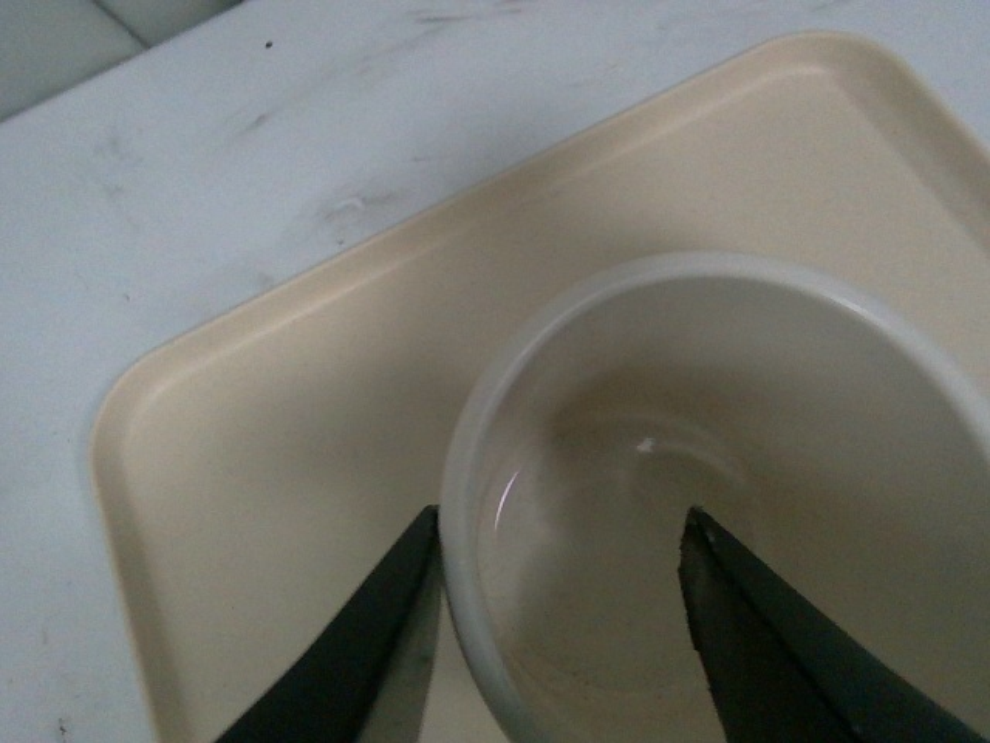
finger-to-plate at pixel column 277, row 466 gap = 12.6 centimetres
